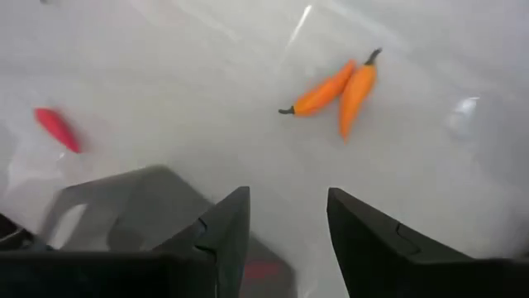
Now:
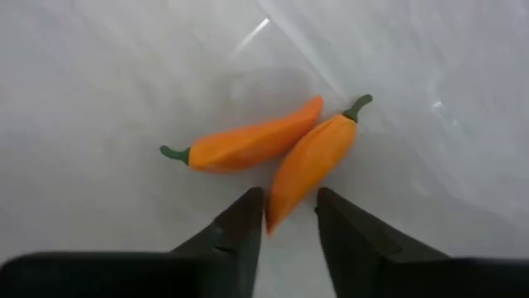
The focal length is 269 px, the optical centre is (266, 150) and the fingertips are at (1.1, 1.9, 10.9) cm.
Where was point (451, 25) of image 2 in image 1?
out of view
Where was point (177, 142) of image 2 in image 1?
[285, 104]
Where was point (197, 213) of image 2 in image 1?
[307, 143]
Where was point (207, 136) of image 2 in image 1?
[298, 97]
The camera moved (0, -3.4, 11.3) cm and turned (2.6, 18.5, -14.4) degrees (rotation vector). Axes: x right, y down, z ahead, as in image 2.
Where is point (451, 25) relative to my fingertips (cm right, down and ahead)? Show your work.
Same point in image 1: out of view, so can't triangulate
Depth ≈ 9.3 cm
Right of the camera = (x - centre x) × depth / focal length = (451 - 266) × 9.3 / 269 = 6.4 cm
Down from the camera = (y - centre y) × depth / focal length = (25 - 150) × 9.3 / 269 = -4.3 cm
From the fingertips = (right, down, depth) - fingertips = (6.4, -4.3, 9.3) - (1.1, 1.9, 10.9) = (5.3, -6.2, -1.6) cm
Between the fingers? no
